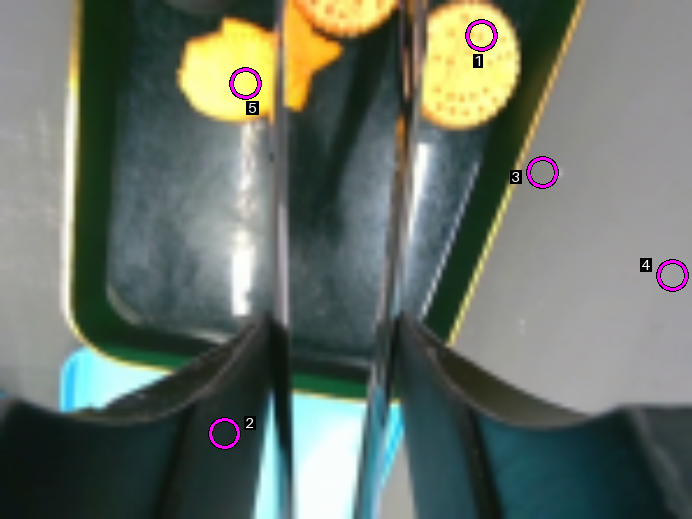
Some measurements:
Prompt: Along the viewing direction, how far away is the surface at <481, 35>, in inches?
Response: 7 inches.

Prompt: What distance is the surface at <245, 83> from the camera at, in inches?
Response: 6 inches.

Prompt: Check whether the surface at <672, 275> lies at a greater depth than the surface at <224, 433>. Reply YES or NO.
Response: YES.

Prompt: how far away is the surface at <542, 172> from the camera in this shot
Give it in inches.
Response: 8 inches.

